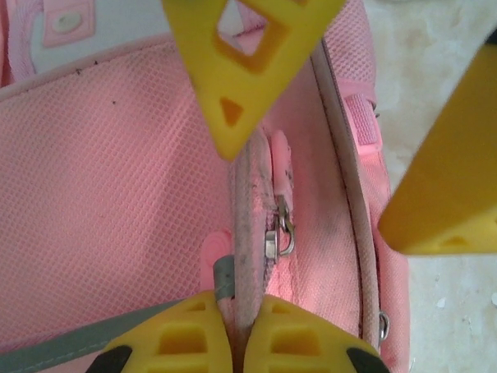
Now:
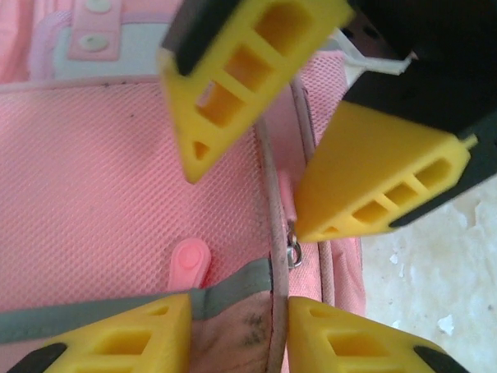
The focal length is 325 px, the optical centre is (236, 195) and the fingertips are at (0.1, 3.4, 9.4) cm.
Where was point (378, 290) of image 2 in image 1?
[422, 267]
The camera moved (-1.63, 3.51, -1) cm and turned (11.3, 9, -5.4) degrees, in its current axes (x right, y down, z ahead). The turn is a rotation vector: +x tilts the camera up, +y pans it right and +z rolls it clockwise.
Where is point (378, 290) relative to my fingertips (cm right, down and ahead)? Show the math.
In image 1: (422, 267)
Lens distortion: small
With the camera's turn undone = (422, 267) rotated by (-11.3, -9, 5.4) degrees = (359, 345)
Parallax in y = 345 − 290 = 55 px
Pixels from centre = 345 − 195 = 150 px
Depth = (focal length × move down − pixels from centre × move ahead) ÷ parallax = (325 × 3.51 − 150 × (-1)) ÷ 55 = (1140.75 − (-150)) ÷ 55 = 1290.75 ÷ 55 = 23.5 cm
Right of the camera ≈ 10.4 cm
Down from the camera ≈ 7.0 cm
From the fingertips = (right, down, depth) − fingertips = (10.4, 7.0, 23.5) − (0.1, 3.4, 9.4) = (10.3, 3.6, 14.1) cm
Between the fingers? no
